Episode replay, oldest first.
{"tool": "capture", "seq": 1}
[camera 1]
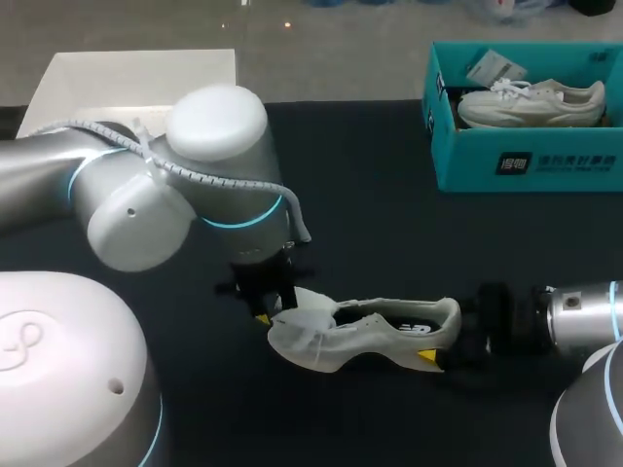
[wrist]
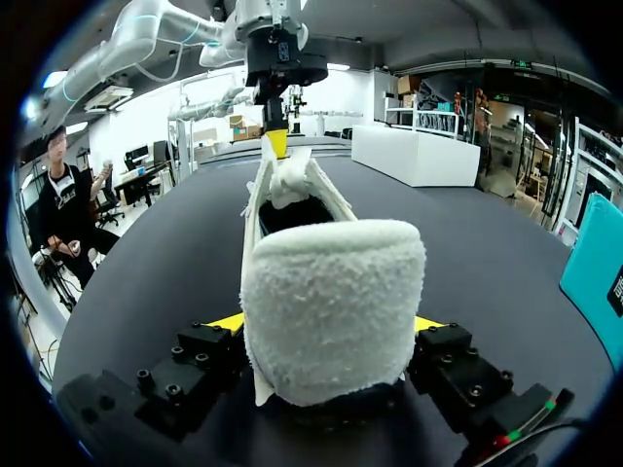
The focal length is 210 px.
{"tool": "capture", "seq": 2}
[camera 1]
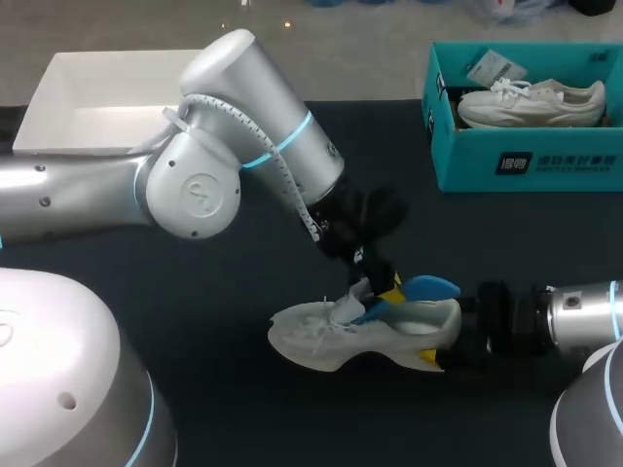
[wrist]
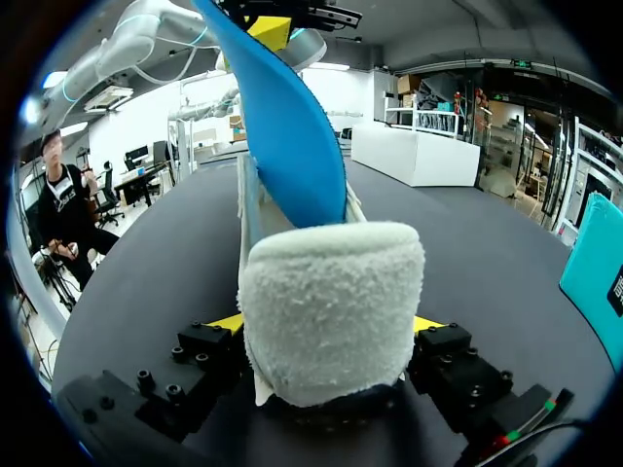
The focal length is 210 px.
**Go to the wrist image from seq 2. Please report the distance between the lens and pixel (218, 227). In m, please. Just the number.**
0.28

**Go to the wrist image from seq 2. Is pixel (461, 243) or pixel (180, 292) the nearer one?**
pixel (180, 292)

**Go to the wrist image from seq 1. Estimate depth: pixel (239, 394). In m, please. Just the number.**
0.09

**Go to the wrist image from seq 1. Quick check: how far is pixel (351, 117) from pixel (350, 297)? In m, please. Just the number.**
4.48

